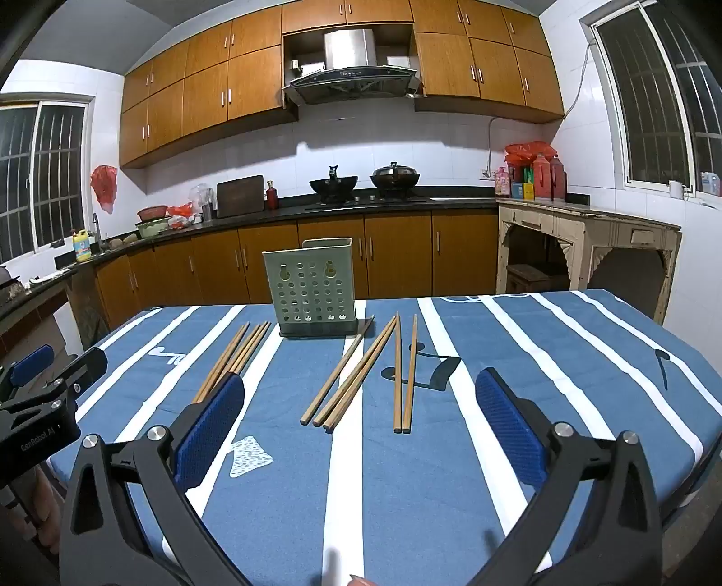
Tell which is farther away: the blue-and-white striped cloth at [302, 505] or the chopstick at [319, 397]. chopstick
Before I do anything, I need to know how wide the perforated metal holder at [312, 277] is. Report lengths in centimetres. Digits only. 12.8
